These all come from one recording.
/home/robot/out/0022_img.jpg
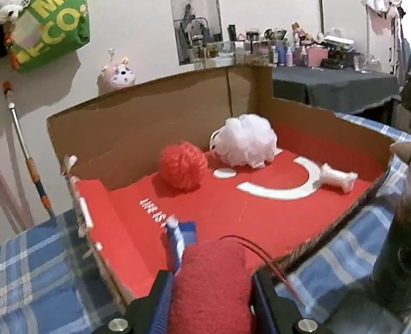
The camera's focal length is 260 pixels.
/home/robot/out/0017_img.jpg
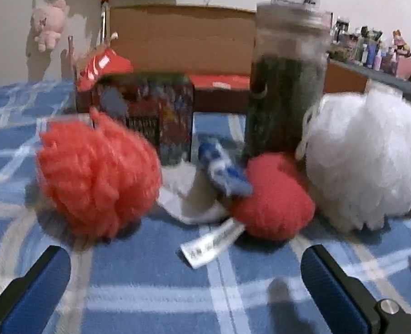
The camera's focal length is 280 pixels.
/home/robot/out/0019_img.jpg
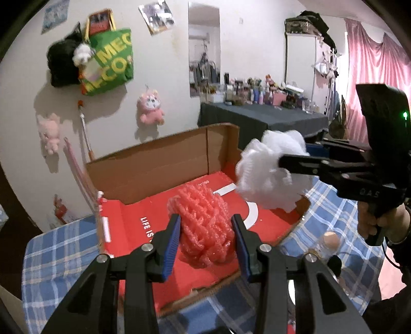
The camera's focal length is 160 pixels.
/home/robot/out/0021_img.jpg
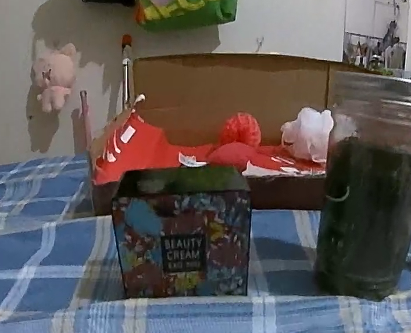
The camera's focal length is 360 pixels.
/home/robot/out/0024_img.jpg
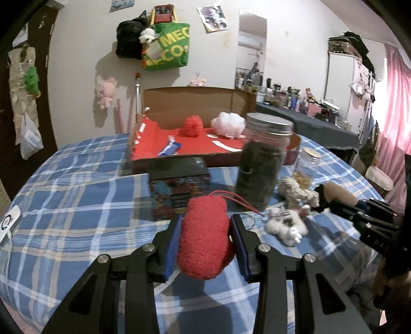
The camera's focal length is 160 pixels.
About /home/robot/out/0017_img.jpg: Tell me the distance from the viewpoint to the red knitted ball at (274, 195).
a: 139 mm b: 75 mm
a
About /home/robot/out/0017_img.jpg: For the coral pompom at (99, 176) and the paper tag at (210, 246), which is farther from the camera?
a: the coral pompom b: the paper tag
b
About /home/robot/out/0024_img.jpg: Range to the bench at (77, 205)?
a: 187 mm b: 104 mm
a
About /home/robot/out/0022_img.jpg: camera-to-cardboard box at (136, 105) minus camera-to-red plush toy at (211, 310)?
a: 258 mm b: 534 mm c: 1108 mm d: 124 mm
a
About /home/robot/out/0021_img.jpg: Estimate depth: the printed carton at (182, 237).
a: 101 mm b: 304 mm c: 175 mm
c
